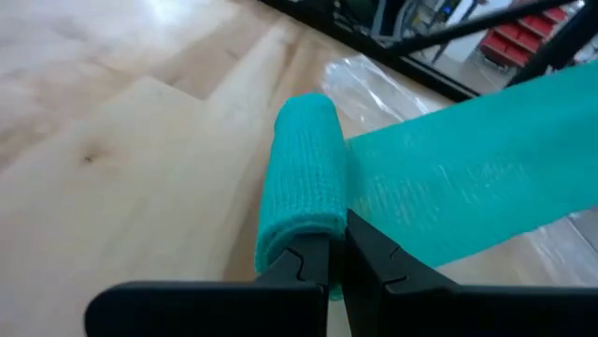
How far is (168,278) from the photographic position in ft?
0.413

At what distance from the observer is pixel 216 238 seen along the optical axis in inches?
5.87

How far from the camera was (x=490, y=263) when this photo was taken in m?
0.231

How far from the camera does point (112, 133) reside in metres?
0.168

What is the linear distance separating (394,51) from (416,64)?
0.047 metres

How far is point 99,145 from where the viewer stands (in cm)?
15.9

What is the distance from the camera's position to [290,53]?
366 millimetres

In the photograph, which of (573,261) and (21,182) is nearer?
(21,182)

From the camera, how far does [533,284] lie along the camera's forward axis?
9.27 inches

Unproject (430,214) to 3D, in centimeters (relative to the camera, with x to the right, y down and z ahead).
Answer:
(6.6, 2.2, 15.4)

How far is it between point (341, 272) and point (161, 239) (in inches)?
3.55

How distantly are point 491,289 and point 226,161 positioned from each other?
171mm

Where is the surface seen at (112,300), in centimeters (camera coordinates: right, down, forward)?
(-2.1, 1.4, 3.4)

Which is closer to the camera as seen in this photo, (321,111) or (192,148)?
(321,111)

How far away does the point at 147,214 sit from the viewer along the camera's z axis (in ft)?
0.467

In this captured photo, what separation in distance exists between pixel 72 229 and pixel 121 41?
0.577ft

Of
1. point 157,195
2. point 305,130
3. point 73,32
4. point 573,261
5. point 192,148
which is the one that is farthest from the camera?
point 573,261

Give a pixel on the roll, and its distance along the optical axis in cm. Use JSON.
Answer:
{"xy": [301, 183], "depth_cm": 9.5}
